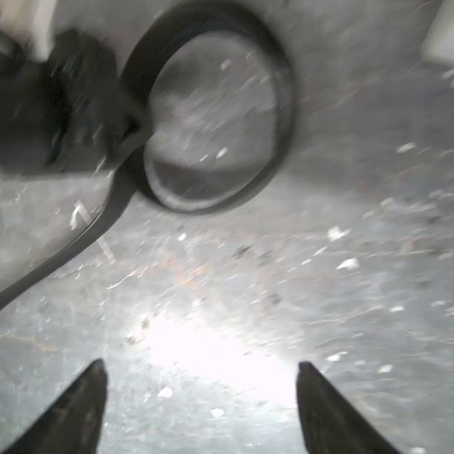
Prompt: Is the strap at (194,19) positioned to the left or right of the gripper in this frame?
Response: It's left for the strap at (194,19).

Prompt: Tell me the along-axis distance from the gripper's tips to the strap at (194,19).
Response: Approximately 20.5 cm.

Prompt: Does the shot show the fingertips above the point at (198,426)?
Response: Yes.

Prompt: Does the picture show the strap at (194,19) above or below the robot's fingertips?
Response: In the picture, the strap at (194,19) is above the robot's fingertips.

